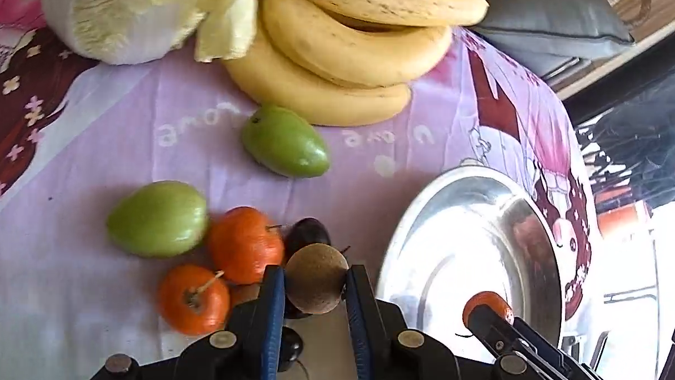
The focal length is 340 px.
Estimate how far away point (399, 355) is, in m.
0.076
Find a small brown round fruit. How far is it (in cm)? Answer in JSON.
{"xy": [317, 269], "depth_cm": 12.0}
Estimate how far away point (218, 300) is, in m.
0.157
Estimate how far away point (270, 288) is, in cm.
10.4
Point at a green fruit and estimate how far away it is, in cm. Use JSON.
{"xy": [163, 221], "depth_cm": 15.2}
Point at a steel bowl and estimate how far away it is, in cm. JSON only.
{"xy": [471, 233], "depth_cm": 26.9}
